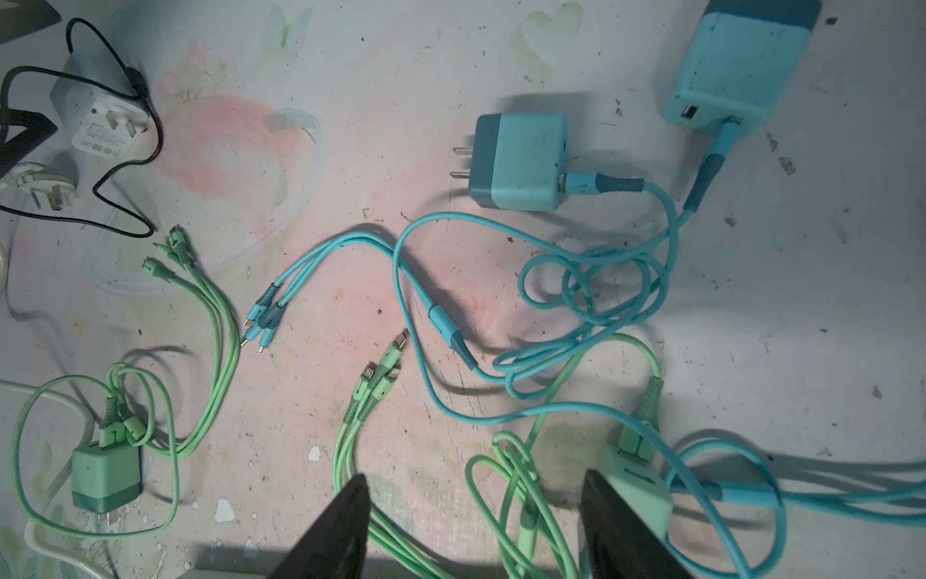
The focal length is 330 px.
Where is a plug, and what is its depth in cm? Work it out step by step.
Pixel: (519, 147)
Endpoints: (472, 158), (563, 163)
Span in the image = sqrt((563 - 472)**2 + (163 - 158)**2) = 91 px
True span ~ 4.6 cm
Distance from the camera = focal length * true span / span in the image = 330 * 4.6 / 91 = 16.7 cm
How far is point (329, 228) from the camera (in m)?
0.228
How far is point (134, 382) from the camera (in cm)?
28.8
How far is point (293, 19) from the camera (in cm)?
24.0
